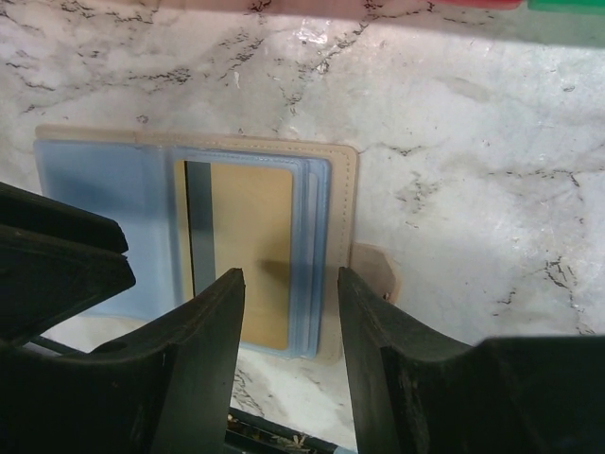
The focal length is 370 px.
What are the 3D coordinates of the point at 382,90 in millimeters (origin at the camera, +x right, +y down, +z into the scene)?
(29, -52, 138)

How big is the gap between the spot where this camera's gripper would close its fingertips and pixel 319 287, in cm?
2.4

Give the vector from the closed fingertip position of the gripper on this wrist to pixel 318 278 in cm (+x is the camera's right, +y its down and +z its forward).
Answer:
(1.2, 0.2, 1.7)

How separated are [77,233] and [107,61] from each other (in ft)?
0.269

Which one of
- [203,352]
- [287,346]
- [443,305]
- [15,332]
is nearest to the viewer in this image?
[203,352]

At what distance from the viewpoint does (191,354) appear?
7.9cm

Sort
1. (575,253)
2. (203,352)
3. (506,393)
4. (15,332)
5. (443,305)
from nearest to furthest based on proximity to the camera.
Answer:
(506,393) → (203,352) → (15,332) → (575,253) → (443,305)

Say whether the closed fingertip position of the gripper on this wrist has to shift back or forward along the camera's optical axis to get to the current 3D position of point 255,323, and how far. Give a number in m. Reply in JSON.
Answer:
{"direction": "forward", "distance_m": 0.029}

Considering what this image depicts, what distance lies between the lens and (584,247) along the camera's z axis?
0.443 feet

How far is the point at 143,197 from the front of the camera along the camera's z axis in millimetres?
176

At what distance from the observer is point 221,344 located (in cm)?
10.6

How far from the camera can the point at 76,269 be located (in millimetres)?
118

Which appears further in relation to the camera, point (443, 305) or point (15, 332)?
point (443, 305)

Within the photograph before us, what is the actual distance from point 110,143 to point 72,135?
24 mm

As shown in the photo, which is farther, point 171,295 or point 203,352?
point 171,295

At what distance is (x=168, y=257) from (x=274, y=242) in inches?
2.26

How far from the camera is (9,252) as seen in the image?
0.106 m

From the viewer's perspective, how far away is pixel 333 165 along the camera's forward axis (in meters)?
0.150

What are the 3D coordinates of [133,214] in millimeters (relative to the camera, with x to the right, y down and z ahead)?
(-84, -7, 180)

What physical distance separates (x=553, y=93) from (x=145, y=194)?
170 mm

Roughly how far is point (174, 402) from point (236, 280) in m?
0.064

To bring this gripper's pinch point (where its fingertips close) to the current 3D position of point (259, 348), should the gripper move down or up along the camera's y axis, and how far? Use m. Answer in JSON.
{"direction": "down", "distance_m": 0.040}

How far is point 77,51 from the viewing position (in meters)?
0.169

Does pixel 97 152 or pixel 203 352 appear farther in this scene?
pixel 97 152

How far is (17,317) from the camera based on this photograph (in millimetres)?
114

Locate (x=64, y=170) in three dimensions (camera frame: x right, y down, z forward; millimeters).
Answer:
(-119, -29, 182)

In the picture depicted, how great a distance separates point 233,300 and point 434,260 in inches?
3.25
